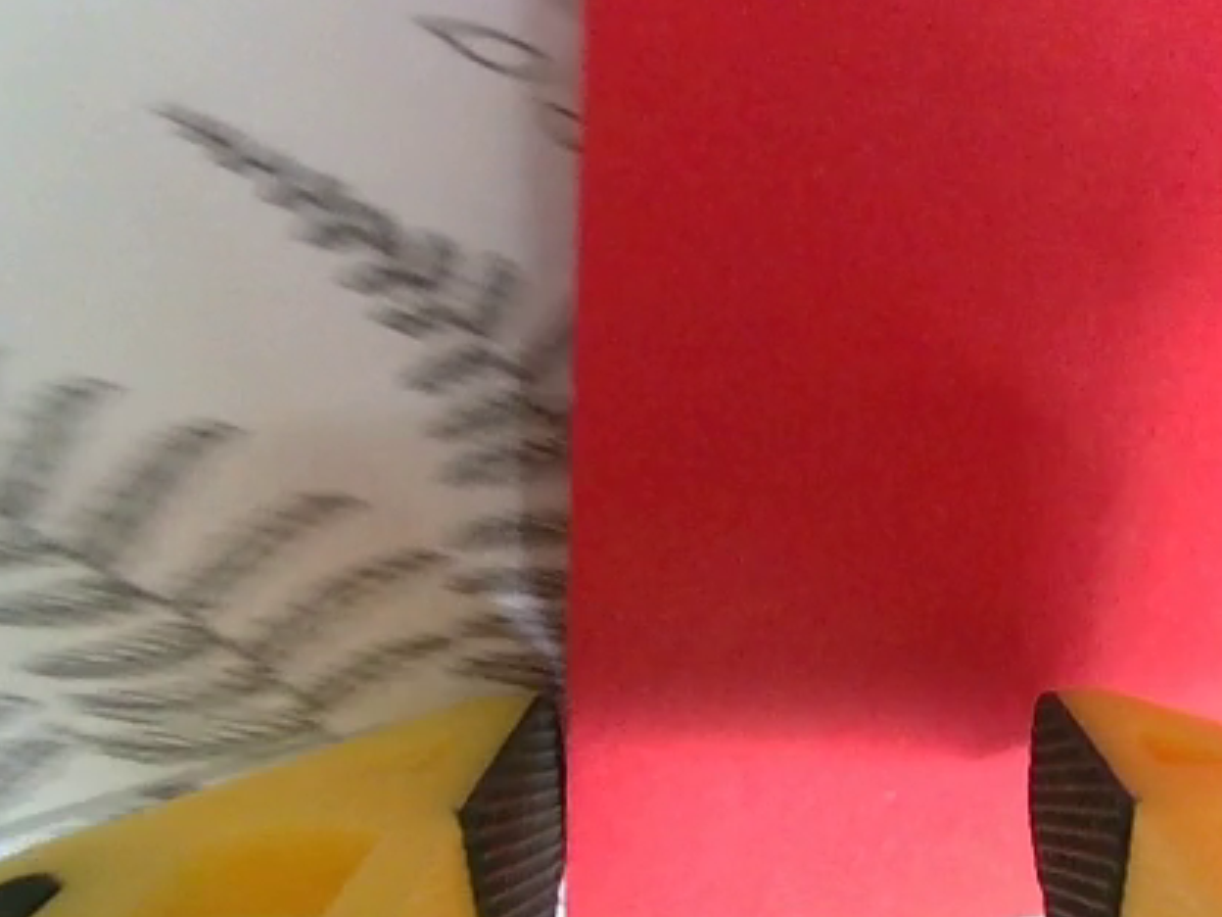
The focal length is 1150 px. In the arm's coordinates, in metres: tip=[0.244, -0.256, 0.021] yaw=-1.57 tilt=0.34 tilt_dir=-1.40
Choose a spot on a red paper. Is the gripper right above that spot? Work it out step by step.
Red paper: at (1150, 83)
Where the gripper would land: (779, 702)
Error right in the picture ≈ 0.030 m
Error up in the picture ≈ 0.051 m
Picture right, in the arm's axes = (cos(yaw), sin(yaw)) = (cos(-1.57), sin(-1.57)) = (0.001, -1.000)
Picture up, in the arm's axes = (-sin(yaw), cos(yaw)) = (1.000, 0.001)
Move = error right × picture right + error up × picture up = 0.030 × (0.001, -1.000) + 0.051 × (1.000, 0.001) = (0.051, -0.030) m
New position = tip + move = (0.244, -0.256) + (0.051, -0.030) = (0.295, -0.286) m
Length of the move = √(0.051² + (-0.030)²) = 0.059 m
Lined up (within 0.02 m)? 0.059 ≥ 0.02, so no
